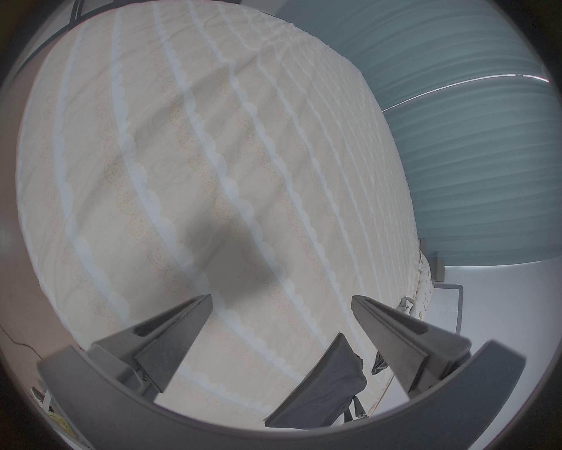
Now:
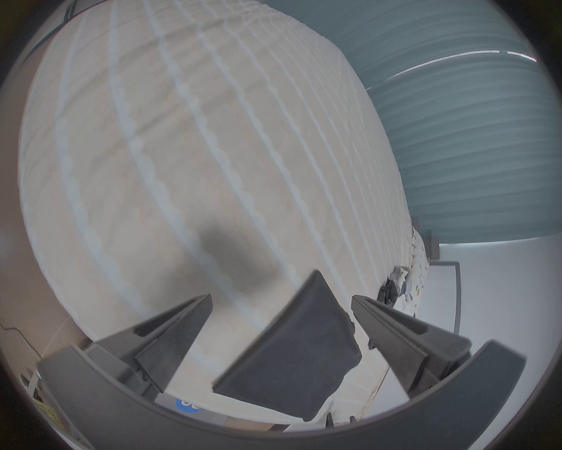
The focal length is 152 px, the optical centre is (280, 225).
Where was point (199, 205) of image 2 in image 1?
[263, 316]
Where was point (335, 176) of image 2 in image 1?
[362, 243]
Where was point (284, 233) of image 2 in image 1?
[320, 313]
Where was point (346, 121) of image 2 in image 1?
[373, 171]
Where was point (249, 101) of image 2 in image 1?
[297, 190]
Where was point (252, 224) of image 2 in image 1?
[300, 316]
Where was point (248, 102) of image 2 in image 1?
[297, 192]
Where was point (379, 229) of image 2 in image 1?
[391, 272]
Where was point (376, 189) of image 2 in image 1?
[392, 234]
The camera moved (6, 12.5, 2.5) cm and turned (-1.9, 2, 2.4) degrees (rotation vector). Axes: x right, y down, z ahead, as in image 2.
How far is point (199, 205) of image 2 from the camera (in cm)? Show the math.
Match in image 1: (263, 316)
Lens distortion: too large to triangulate
Depth by eye ≈ 14.2 cm
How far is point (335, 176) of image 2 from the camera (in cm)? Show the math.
Match in image 1: (362, 243)
Lens distortion: too large to triangulate
Depth by eye ≈ 30.0 cm
